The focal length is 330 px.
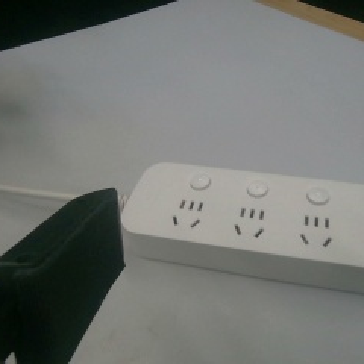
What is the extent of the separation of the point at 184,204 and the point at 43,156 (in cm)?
17.8

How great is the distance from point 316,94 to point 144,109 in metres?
0.195

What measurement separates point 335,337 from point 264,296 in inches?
1.89

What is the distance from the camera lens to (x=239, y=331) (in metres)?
0.196

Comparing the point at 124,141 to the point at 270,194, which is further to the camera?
the point at 124,141

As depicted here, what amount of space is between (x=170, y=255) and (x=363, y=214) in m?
0.131

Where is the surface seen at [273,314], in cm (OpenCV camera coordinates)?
(5.7, 8.3, 19.9)

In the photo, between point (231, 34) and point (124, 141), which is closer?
point (124, 141)

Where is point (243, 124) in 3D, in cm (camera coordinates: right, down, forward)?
(6.4, -5.9, 33.5)

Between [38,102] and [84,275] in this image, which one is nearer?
[84,275]

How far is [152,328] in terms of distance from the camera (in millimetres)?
207

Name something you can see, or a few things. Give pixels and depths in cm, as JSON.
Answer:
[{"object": "power strip", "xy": [269, 223], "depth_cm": 20.8}]

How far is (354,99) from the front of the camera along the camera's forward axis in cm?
34.4

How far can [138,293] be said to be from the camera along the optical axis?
22.4 centimetres

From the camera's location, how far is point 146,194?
242mm

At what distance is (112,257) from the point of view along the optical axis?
87mm

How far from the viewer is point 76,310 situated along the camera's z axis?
7.2cm

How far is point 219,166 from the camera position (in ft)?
0.979
